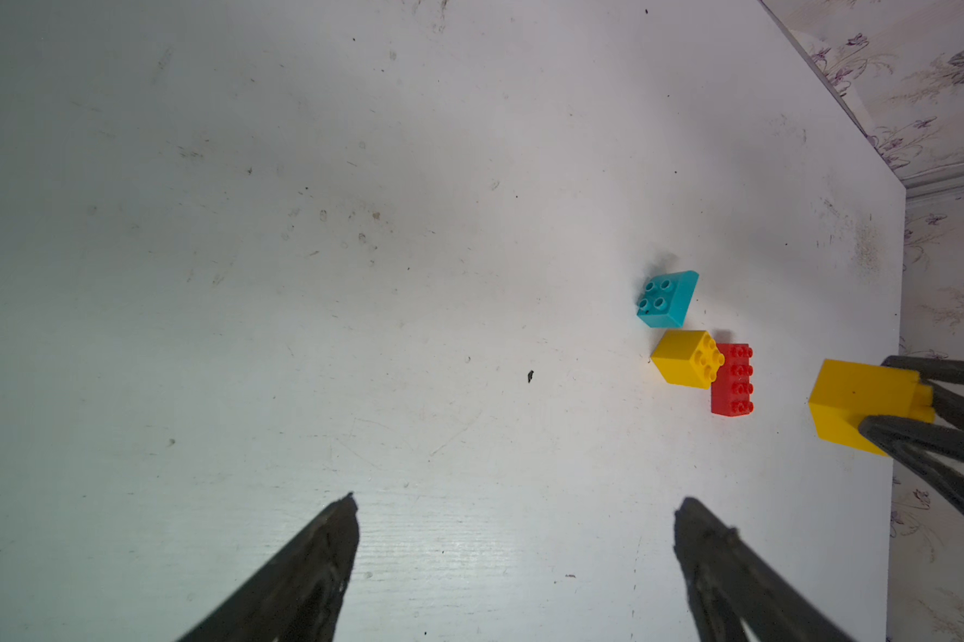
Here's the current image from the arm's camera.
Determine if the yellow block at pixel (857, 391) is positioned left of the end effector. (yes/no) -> No
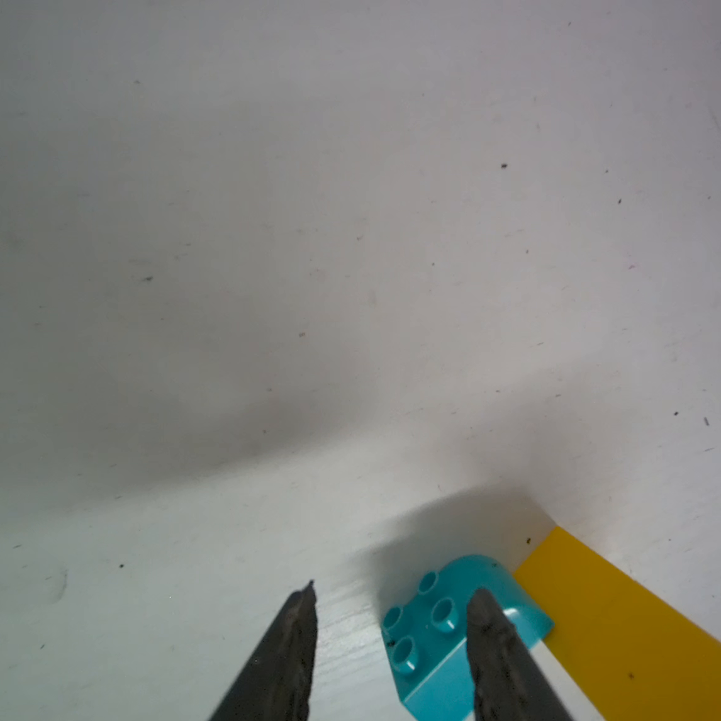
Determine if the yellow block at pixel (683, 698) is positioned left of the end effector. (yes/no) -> No
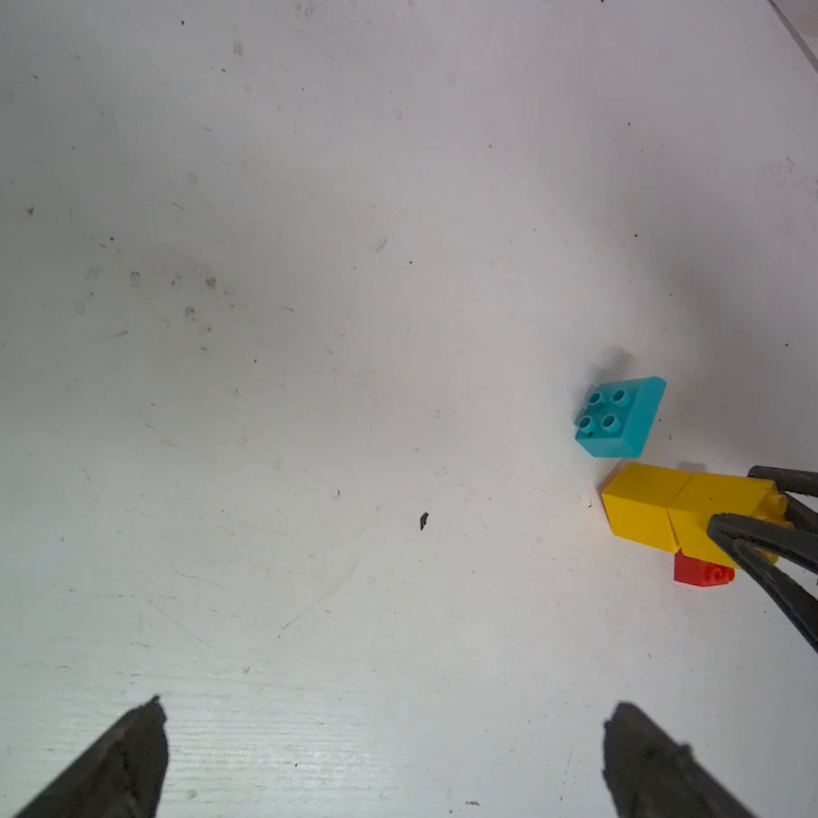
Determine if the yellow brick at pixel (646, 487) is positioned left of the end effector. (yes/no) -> No
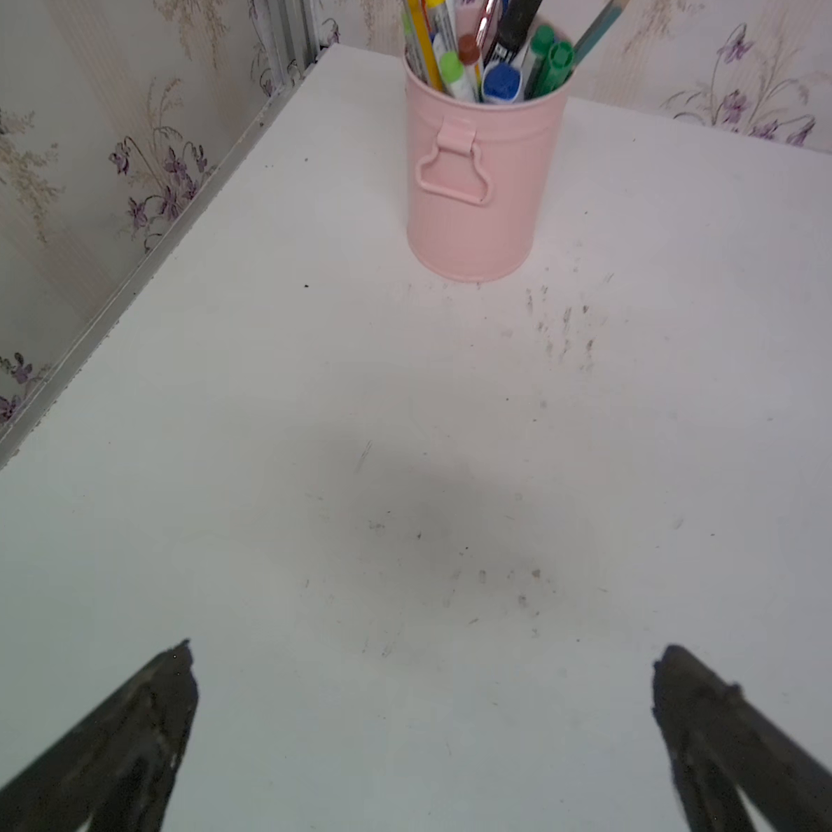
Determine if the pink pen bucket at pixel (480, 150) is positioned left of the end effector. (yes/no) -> No
